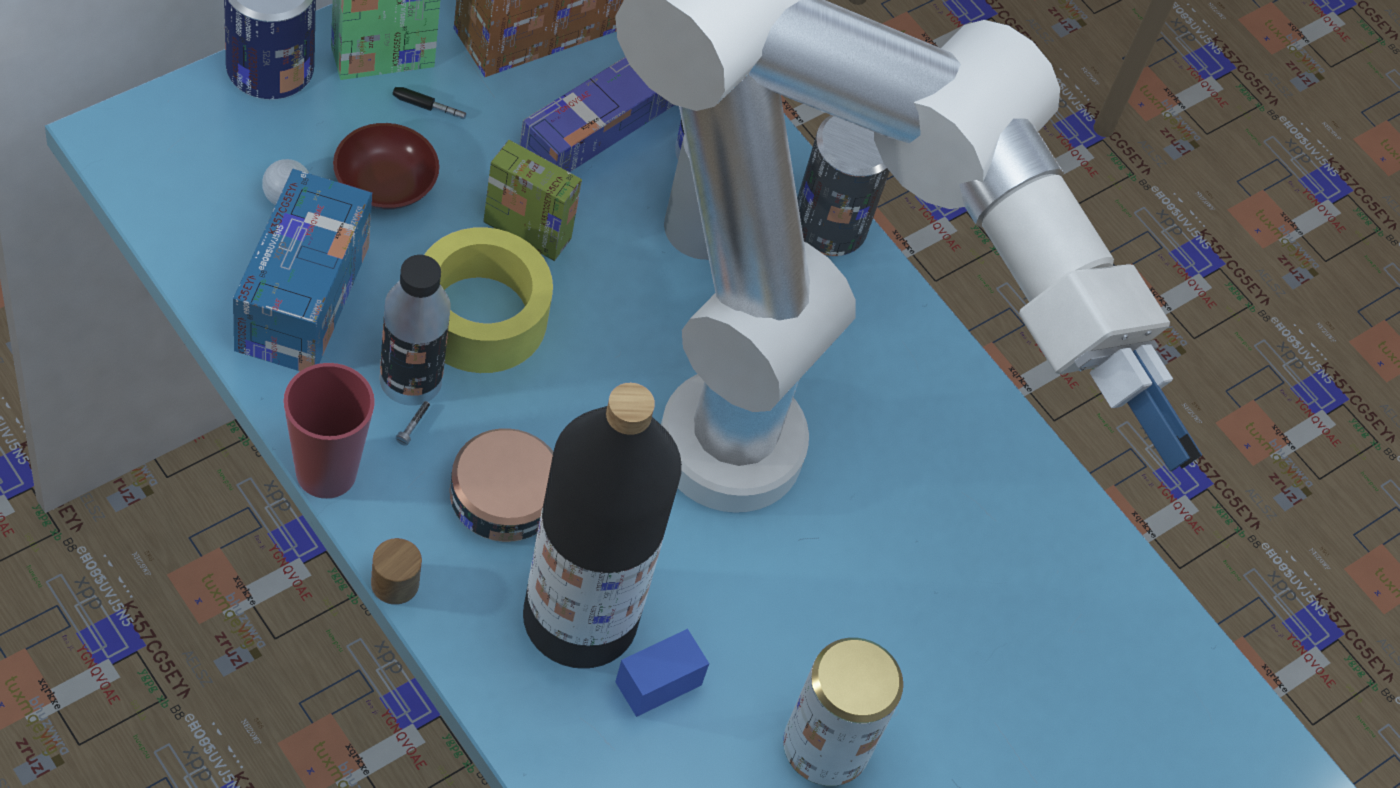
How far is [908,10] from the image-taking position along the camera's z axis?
3342 mm

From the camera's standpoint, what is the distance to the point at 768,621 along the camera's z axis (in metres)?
1.88

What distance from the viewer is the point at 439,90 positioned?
2099 millimetres

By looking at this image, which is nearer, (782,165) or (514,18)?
(782,165)

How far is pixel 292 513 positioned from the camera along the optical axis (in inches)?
110.31

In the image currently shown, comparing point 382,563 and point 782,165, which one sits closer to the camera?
point 782,165

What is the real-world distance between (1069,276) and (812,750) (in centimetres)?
41.2

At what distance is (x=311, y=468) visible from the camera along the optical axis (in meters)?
1.83

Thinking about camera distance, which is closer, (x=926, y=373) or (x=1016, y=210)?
(x=1016, y=210)

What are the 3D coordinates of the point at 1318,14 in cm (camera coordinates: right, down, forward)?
(87.0, -53.4, 345.2)

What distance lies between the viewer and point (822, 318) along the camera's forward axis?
1774 millimetres

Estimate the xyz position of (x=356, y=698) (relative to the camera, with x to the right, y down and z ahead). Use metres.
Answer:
(-0.377, 0.334, 2.694)

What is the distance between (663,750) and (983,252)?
146.0 cm

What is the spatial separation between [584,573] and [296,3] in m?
0.58

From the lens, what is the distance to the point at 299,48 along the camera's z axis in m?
2.02

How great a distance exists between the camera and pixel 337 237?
1912mm

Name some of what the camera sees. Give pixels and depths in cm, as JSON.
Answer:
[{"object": "bowl", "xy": [387, 164], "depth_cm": 204.6}, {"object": "bolt", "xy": [411, 426], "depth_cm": 191.2}]

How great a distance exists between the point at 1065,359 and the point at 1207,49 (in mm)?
1906
